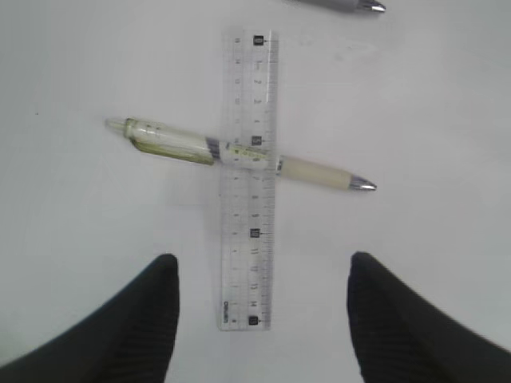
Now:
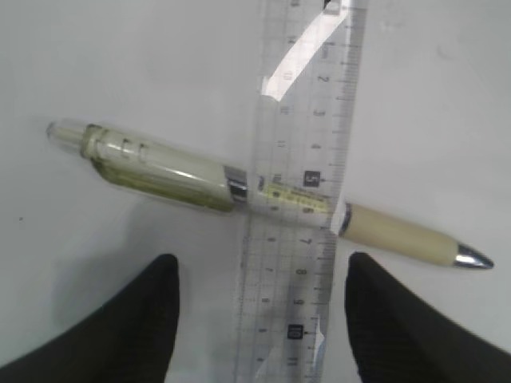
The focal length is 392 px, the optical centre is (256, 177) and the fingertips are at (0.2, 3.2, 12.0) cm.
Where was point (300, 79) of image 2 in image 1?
[244, 83]
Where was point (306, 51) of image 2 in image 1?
[247, 67]
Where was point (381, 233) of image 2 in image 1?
[301, 171]
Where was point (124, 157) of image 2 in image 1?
[147, 136]
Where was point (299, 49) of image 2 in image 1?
[242, 66]
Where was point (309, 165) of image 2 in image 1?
[254, 132]
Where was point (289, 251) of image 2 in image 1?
[246, 185]
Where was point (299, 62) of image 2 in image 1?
[242, 73]
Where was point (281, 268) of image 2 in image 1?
[243, 195]
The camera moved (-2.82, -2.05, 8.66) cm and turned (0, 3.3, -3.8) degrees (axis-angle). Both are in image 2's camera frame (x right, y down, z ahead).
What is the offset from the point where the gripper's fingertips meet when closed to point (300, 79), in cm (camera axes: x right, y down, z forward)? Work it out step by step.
Match in image 1: (244, 83)
Lens distortion: small
Corrected for the turn = (244, 83) rotated by (0, -3.3, 3.8) degrees = (228, 81)
Shift in x = 228 − 300 = -72 px
Pixels from centre = 228 − 256 = -28 px
Depth = (focal length × move right − pixels from centre × move ahead) / shift = (392 × (-2.82) − (-28) × 8.66) / (-72) = (-1105.44 − (-242.48)) / (-72) = -862.96 / (-72) = 12.0 cm
Right of the camera = (x − centre x) × depth / focal length = (300 − 256) × 12.0 / 392 = 1.3 cm
Down from the camera = (y − centre y) × depth / focal length = (79 − 177) × 12.0 / 392 = -3.0 cm
Offset = (right, down, depth) − fingertips = (1.3, -3.0, 12.0) − (0.2, 3.2, 12.0) = (1.1, -6.2, 0.0) cm
Would the fingertips close on that exact spot? no
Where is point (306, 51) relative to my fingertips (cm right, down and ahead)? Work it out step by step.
Match in image 1: (247, 67)
Lens distortion: small
Corrected for the turn = (247, 67) rotated by (0, -3.3, 3.8) degrees = (232, 66)
Shift in x = 232 − 306 = -74 px
Pixels from centre = 232 − 256 = -24 px
Depth = (focal length × move right − pixels from centre × move ahead) / shift = (392 × (-2.82) − (-24) × 8.66) / (-74) = (-1105.44 − (-207.84)) / (-74) = -897.6 / (-74) = 12.1 cm
Right of the camera = (x − centre x) × depth / focal length = (306 − 256) × 12.1 / 392 = 1.5 cm
Down from the camera = (y − centre y) × depth / focal length = (51 − 177) × 12.1 / 392 = -3.9 cm
Offset = (right, down, depth) − fingertips = (1.5, -3.9, 12.1) − (0.2, 3.2, 12.0) = (1.3, -7.1, 0.1) cm
Would the fingertips close on that exact spot? no
